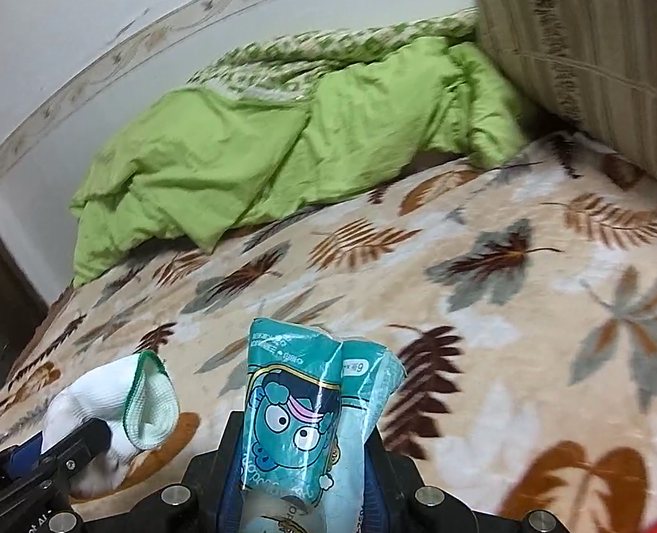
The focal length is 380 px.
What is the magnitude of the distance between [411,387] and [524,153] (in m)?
0.513

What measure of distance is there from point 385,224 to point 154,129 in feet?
1.773

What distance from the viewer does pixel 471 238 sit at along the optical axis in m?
0.440

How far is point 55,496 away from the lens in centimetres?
9.7

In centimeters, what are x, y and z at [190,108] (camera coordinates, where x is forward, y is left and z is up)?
(73.7, 28.6, 35.0)

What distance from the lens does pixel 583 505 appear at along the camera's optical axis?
0.156 metres

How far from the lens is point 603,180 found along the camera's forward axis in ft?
1.492

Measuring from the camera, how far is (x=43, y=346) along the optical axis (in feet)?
2.104

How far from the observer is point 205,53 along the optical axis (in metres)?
0.885

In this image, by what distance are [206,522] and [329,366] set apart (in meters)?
0.049

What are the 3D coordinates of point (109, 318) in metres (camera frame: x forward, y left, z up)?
(0.620, 0.404, -0.085)

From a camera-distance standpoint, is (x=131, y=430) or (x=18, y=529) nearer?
(x=18, y=529)

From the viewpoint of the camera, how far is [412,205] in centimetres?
57.9

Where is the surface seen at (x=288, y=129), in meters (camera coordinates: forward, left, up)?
(0.709, 0.074, 0.268)

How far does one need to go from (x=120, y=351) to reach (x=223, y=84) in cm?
59.5

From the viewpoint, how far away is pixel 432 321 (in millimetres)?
343

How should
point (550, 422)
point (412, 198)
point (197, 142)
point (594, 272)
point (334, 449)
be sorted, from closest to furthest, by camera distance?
point (334, 449), point (550, 422), point (594, 272), point (412, 198), point (197, 142)

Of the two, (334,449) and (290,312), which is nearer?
(334,449)

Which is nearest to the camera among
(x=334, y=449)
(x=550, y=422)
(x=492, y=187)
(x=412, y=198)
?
(x=334, y=449)

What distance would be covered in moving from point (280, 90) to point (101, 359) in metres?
0.598

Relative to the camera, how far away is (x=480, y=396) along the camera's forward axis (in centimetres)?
25.0

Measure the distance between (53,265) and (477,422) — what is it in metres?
1.414

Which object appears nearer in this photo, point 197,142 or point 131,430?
point 131,430
